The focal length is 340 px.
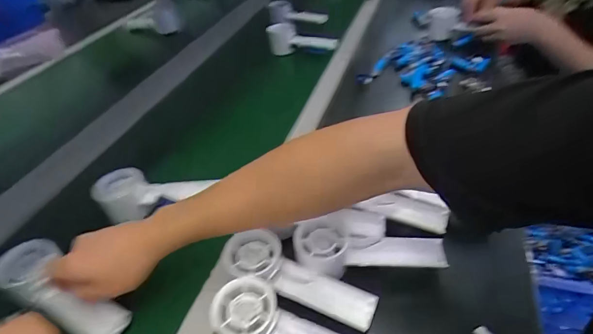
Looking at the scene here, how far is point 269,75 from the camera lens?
0.970 metres

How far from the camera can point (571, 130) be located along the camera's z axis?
0.735ft

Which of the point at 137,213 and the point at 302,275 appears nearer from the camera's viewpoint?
the point at 302,275

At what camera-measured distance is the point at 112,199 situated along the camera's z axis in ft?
1.460

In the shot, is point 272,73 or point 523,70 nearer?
point 523,70

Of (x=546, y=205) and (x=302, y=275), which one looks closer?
(x=546, y=205)

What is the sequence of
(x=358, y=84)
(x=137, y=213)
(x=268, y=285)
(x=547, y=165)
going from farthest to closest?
(x=358, y=84) → (x=137, y=213) → (x=268, y=285) → (x=547, y=165)

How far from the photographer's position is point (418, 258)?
1.188 ft

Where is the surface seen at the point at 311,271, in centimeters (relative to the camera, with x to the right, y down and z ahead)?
(1.5, 10.8, 35.8)

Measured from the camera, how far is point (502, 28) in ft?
2.144

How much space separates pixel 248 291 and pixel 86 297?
0.566ft

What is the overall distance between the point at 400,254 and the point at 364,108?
1.308 feet

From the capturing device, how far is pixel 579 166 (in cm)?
22.8

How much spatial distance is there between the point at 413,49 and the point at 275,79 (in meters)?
0.413

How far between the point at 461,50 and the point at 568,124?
0.551 metres

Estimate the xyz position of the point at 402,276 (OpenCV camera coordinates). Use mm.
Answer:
(116, 121, 379)

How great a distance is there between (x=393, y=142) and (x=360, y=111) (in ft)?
1.468

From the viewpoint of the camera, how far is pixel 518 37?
26.06 inches

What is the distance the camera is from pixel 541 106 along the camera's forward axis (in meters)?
0.225

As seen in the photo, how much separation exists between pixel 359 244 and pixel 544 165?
0.192 meters

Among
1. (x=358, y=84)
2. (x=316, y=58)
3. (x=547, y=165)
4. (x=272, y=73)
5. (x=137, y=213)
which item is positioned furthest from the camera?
(x=272, y=73)

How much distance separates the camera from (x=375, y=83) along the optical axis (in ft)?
2.192

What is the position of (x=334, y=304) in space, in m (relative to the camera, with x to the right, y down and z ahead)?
(0.037, 0.134, 0.336)
